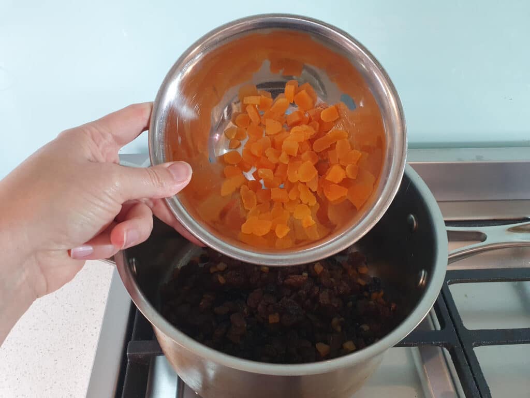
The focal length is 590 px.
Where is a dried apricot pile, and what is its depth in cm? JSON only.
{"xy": [292, 166], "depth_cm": 40.9}
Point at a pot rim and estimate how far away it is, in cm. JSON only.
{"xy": [309, 367], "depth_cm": 33.4}
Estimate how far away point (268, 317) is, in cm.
44.2
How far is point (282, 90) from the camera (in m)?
0.43
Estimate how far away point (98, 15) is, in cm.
43.8
